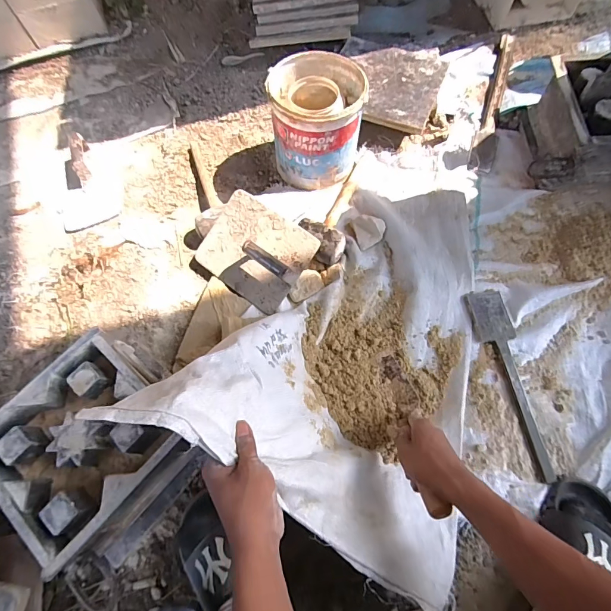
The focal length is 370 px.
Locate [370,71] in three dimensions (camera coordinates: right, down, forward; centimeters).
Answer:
(14.8, -53.5, 85.1)

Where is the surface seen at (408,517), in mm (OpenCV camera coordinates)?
(146, 300, 528)

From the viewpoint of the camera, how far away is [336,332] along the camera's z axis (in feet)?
2.257

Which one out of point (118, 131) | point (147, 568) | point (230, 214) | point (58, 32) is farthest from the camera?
point (58, 32)

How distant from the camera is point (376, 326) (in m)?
0.700

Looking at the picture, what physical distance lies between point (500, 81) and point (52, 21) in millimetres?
1206

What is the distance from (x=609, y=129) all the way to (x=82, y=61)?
1333mm

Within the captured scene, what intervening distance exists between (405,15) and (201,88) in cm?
58.3

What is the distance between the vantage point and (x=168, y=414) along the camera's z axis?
352mm

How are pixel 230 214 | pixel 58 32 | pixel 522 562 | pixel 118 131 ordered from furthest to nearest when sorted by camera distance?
pixel 58 32, pixel 118 131, pixel 230 214, pixel 522 562

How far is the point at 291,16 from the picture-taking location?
924 mm

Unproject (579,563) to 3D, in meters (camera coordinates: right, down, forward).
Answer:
(0.250, 0.236, 0.340)

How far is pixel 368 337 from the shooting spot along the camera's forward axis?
69.0 cm

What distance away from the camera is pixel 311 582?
52.4 centimetres

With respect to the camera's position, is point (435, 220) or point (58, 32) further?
point (58, 32)

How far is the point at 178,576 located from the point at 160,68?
1.176m

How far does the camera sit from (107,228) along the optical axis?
80.5 centimetres

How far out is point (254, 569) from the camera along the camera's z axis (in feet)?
1.075

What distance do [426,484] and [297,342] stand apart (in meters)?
0.290

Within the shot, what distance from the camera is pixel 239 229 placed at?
72.7 cm

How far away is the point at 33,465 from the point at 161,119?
812 mm

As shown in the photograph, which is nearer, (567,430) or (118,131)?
(567,430)
